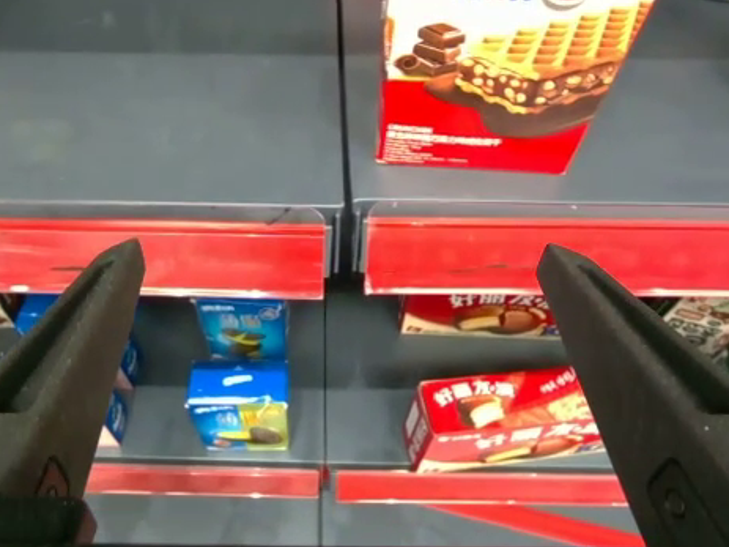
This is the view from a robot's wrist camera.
Prompt: Determine whether the red lip located at (219, 259) is positioned farther from the camera than pixel (366, 357). Answer yes or no.
Response: No

Prompt: What is the depth value of the red wafer box located at (507, 78), in inches?
Response: About 9.0 inches

Prompt: Which is farther from the spot the photo was taken from, pixel (181, 286) or pixel (54, 322)?
Response: Pixel (181, 286)

Prompt: What's the camera depth reading for pixel (663, 175), in inches?
Response: About 10.9 inches

Prompt: Let me check the distance from pixel (181, 286) to the red wafer box located at (507, 78). Use inches.
Response: About 7.2 inches

Prompt: How far does the camera sit from pixel (531, 468), in inches?
Response: About 23.5 inches

Prompt: From where this photo was taken, how far away is pixel (112, 103), in inches?
Response: About 11.3 inches

Prompt: What depth would a depth sensor at the camera report for pixel (19, 66), in inches?
Response: About 11.9 inches

